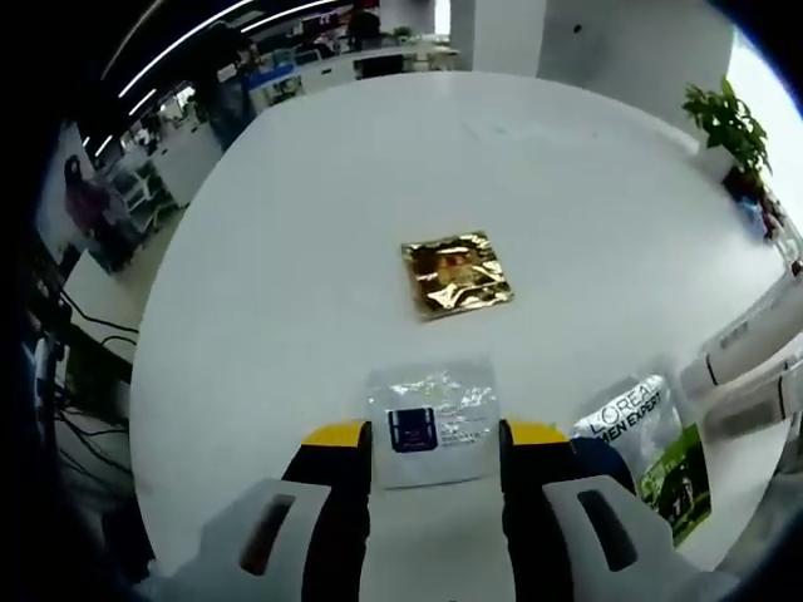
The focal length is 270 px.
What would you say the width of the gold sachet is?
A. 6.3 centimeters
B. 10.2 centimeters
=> A
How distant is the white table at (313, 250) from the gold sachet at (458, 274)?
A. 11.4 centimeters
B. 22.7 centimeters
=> A
